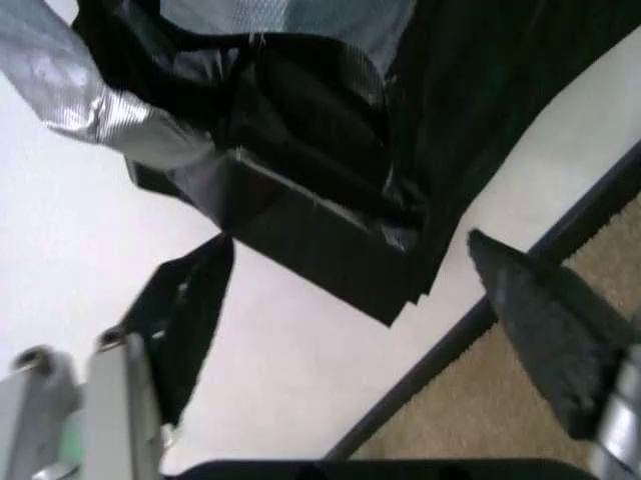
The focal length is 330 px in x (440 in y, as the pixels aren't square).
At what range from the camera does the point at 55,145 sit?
0.280 meters

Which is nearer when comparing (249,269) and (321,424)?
(249,269)

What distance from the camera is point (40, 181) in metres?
0.296

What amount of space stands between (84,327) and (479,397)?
0.553m

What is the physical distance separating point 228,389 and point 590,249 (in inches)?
20.95

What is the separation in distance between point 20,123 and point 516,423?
0.594 m

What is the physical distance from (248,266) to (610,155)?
40.8 cm

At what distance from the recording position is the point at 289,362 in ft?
1.670

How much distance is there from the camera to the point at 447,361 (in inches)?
21.05

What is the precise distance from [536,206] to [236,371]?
442 mm

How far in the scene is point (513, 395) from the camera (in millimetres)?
444

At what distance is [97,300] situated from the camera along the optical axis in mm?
389

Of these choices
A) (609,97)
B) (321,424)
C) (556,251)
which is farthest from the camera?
(321,424)

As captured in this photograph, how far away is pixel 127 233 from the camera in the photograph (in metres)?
0.339

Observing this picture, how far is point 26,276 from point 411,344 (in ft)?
1.658

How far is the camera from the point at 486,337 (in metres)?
0.495

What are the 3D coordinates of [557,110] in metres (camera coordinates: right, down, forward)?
(0.232, -0.096, 0.310)

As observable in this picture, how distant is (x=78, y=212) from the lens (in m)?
0.319

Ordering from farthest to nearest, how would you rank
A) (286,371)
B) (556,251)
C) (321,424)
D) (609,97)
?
1. (321,424)
2. (286,371)
3. (556,251)
4. (609,97)

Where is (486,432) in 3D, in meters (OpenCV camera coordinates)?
(0.244, 0.205, 0.465)

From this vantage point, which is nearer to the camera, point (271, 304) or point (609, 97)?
point (609, 97)

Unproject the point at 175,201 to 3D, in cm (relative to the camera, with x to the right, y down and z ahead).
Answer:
(-14.0, -3.1, 32.4)

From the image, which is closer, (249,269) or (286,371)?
(249,269)
